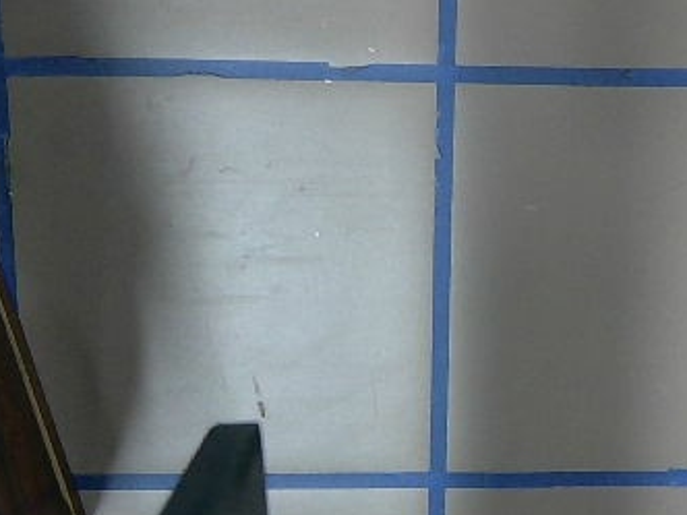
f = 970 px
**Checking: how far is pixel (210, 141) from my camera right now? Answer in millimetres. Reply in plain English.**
The estimated depth of pixel (210, 141) from the camera is 537 mm.

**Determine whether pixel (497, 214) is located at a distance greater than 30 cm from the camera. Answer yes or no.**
yes

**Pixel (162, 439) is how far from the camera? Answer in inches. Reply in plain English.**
The distance between the lens and pixel (162, 439) is 22.8 in.

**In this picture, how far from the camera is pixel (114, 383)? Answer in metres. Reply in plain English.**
Seen from the camera, pixel (114, 383) lies at a depth of 0.573 m.

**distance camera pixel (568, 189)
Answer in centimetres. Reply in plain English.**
The estimated depth of pixel (568, 189) from the camera is 52.6 cm.

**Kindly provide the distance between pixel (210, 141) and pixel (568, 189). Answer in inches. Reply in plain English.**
A straight line from pixel (210, 141) to pixel (568, 189) would be 7.8 in long.

